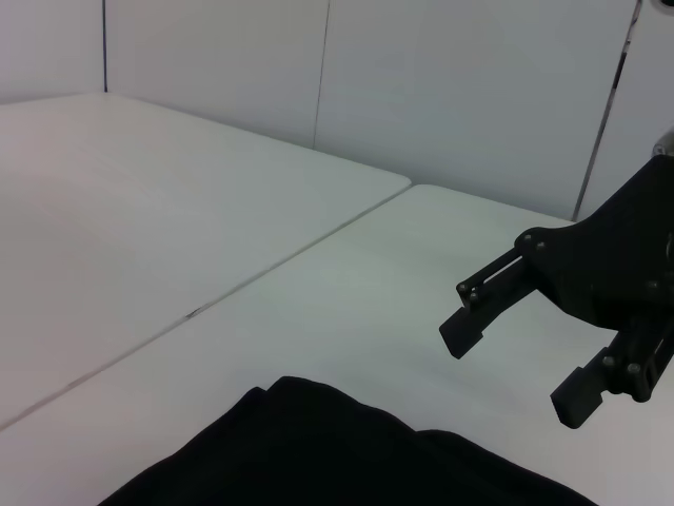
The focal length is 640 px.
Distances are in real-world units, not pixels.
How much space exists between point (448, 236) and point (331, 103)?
12.77 inches

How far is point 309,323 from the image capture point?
50.8 centimetres

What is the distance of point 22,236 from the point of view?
580 mm

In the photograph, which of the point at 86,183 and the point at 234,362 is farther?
the point at 86,183

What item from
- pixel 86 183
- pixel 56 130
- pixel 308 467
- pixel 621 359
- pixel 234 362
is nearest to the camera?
pixel 621 359

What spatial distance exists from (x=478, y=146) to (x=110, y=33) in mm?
628

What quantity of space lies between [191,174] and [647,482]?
23.11 inches

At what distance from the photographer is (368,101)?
0.905 metres

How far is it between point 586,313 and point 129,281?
1.197 feet

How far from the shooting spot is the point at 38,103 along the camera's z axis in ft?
3.211

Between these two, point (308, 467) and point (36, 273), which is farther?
point (36, 273)

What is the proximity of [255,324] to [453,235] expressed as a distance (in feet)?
0.995

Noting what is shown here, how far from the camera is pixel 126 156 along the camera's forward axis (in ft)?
2.669

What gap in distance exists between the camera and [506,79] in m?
0.810

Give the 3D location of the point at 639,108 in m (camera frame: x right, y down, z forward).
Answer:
(0.360, -0.174, 0.754)

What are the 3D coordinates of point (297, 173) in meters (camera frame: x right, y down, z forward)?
(-0.043, -0.111, 0.846)

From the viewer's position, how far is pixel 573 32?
75.7 cm

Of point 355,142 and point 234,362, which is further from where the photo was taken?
point 355,142

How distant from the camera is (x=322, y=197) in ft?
2.544

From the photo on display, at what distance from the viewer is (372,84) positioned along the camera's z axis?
89.4cm

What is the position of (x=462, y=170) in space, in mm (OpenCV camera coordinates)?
(181, -119, 876)

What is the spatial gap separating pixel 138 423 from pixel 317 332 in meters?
0.159

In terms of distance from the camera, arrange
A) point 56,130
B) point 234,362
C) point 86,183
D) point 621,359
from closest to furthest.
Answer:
point 621,359
point 234,362
point 86,183
point 56,130
